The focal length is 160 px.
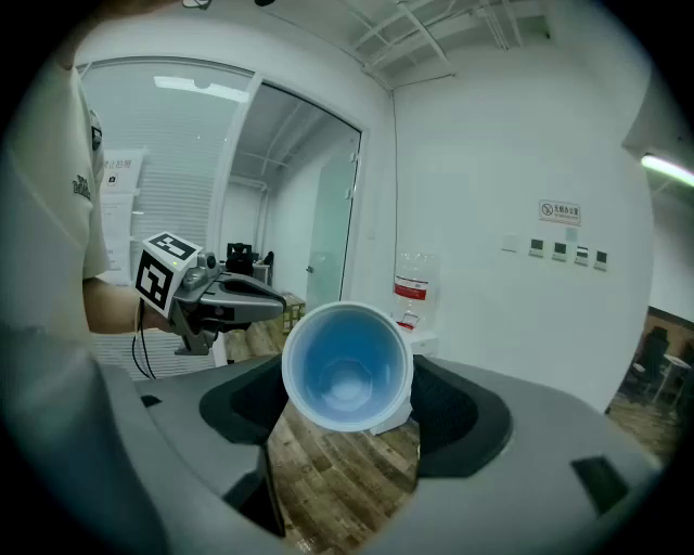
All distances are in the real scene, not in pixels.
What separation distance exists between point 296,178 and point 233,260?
6.592ft

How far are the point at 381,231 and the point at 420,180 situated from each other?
511mm

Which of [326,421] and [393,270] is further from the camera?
[393,270]

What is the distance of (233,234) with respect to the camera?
348.9 centimetres

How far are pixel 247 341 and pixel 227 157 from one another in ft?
6.66

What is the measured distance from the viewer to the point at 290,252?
2771 millimetres

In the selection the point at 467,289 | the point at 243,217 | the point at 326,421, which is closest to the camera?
the point at 326,421

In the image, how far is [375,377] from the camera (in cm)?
9.4

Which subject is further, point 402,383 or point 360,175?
point 360,175

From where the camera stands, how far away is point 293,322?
226.1 cm

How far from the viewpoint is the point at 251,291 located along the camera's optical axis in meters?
0.22

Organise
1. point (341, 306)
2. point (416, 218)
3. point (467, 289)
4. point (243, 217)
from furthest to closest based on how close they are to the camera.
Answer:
point (243, 217), point (416, 218), point (467, 289), point (341, 306)

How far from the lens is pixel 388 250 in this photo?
51.28 inches

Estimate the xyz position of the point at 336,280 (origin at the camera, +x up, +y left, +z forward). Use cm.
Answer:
(-3.4, 10.2, 139.1)

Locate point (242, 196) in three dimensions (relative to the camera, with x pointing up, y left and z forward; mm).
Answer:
(1970, 2631, 3411)

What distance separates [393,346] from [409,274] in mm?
819

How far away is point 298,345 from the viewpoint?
85mm

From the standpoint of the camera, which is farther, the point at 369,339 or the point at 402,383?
the point at 369,339

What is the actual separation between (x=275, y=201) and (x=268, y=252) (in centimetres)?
124.8

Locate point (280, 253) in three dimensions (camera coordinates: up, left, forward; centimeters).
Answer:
(46.7, 138.0, 315.1)

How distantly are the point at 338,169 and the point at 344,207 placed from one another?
0.47m

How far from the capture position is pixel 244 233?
3.64 metres

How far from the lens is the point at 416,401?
7.1 cm
